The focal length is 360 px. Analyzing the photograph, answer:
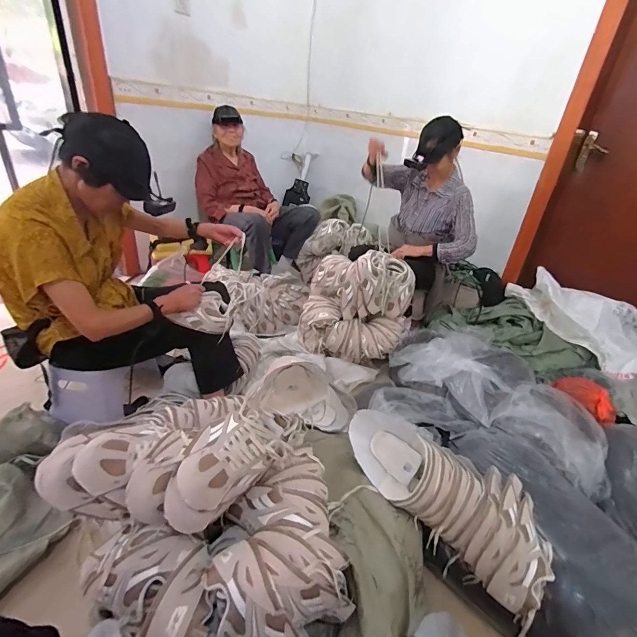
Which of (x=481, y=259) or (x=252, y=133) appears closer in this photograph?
(x=481, y=259)

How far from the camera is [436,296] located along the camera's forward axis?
1.72 meters

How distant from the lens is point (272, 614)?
20.87 inches

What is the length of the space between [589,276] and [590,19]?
1.10 meters

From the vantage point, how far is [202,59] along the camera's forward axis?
1801 mm

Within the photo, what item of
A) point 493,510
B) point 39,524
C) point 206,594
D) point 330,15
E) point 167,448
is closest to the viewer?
point 206,594

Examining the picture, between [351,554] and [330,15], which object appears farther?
[330,15]

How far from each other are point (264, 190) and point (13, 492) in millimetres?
1689

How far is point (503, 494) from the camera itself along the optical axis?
79.1 cm

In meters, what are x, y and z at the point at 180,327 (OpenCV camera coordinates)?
(-0.399, 0.024, 1.061)

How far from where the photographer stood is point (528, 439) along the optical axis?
1.05 m

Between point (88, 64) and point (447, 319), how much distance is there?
6.475ft

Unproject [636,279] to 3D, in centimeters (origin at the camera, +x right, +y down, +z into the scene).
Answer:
(147.6, -18.2, 158.6)

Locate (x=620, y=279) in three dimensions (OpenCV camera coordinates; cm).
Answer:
(145.2, -18.8, 164.2)

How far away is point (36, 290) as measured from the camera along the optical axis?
849 mm

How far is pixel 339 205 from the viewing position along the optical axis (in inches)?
85.29

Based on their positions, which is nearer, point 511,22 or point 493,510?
point 493,510

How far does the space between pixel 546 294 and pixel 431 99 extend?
1.27m

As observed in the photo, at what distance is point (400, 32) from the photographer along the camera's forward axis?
6.344 ft

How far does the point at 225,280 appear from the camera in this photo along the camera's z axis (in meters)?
1.64

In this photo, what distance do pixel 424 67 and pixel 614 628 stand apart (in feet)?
7.83

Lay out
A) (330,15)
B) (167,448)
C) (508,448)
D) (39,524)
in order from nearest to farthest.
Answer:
(167,448), (39,524), (508,448), (330,15)

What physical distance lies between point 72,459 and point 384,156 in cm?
128.6
